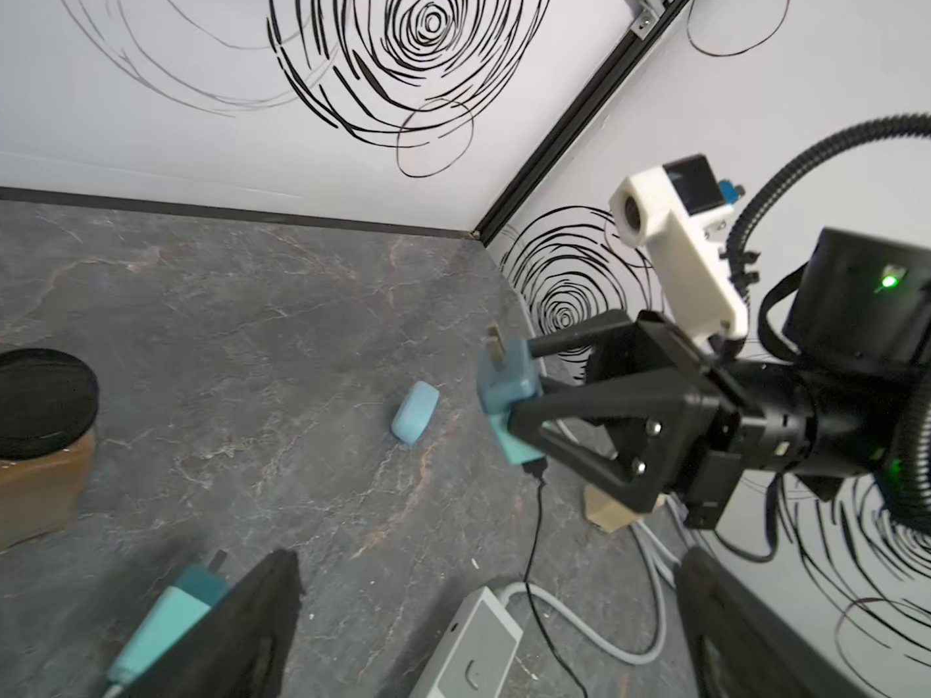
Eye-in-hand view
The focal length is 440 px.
Input: When laying out callouts, which side of the black lid, left or right, is farther from the gripper?
Output: left
Input: To make the black lid bump the blue plug adapter by a sideways shove, should the shove go rightward or leftward, as the camera sees it?
Output: rightward
Input: A time-of-flight sensor at the camera times light round trips. Which gives the longer round trip: the black lid or the grey power strip?
Output: the grey power strip
